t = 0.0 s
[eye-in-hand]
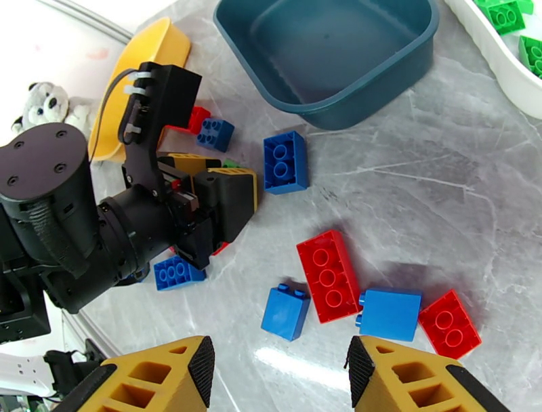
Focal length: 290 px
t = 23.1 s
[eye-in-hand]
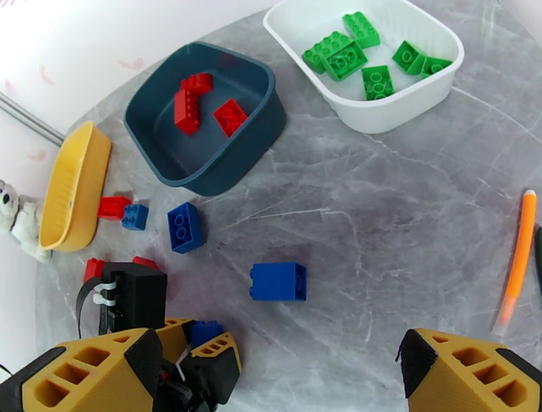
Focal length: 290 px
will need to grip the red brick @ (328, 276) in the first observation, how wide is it 1.4 inches.
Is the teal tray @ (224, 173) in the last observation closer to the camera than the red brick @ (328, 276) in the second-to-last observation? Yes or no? No.
